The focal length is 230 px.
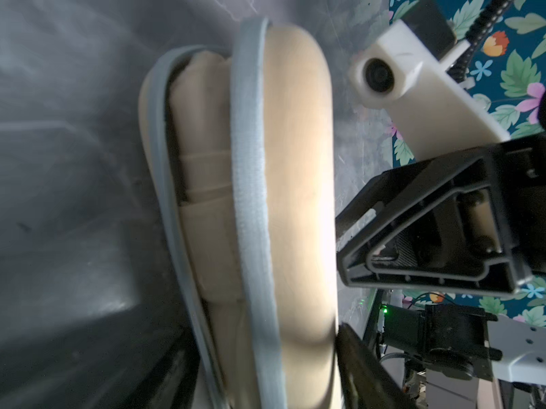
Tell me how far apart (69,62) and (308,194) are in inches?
3.02

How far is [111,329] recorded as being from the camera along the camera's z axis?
0.253ft

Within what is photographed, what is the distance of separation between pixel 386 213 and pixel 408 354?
1.130ft

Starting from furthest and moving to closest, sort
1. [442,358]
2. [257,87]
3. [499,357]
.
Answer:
[442,358] → [499,357] → [257,87]

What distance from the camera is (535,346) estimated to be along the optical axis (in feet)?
0.890

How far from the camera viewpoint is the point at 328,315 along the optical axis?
73 mm

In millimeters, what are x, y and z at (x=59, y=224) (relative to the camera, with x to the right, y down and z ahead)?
(-61, 5, 65)

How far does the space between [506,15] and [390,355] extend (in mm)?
592

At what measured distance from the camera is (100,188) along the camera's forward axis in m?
0.073

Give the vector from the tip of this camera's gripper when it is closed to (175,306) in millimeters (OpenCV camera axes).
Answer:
(-41, -11, 1)

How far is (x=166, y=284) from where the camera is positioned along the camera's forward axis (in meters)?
0.093

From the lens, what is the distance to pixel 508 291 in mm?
95

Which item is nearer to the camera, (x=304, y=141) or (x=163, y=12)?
(x=304, y=141)

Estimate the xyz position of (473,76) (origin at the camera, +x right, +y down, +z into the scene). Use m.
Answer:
(0.414, -0.247, 0.473)

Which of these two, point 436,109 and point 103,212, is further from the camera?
point 436,109

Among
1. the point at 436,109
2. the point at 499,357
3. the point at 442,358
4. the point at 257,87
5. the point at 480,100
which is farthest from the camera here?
the point at 480,100

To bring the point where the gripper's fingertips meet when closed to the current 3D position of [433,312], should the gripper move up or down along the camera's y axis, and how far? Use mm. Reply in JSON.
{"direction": "down", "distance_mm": 107}

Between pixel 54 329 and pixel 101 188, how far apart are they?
0.040 metres

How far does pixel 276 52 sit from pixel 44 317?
0.093 meters

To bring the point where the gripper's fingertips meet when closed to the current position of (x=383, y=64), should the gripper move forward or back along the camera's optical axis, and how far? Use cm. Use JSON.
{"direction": "forward", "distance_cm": 3.4}

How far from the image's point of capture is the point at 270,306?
65 mm

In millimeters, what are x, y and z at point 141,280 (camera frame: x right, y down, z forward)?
(-49, 27, 85)

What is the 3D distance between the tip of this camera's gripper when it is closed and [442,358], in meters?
0.351

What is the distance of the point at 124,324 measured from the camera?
3.16 inches

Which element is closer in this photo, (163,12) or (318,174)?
(318,174)

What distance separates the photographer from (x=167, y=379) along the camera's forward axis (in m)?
0.064

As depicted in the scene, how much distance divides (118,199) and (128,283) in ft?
0.092
